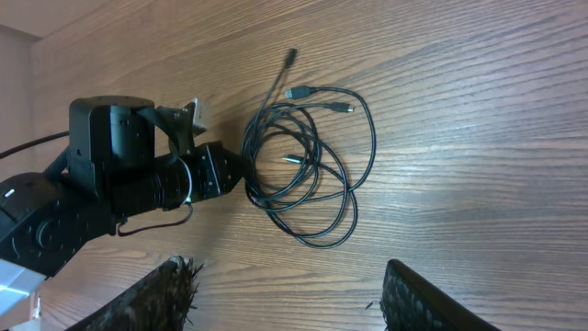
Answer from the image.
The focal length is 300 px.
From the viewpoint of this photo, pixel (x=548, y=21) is 12 inches away.
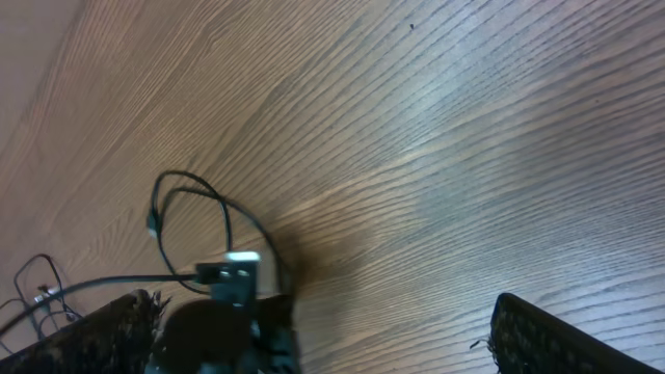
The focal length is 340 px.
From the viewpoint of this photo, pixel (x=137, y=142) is 19 inches away.
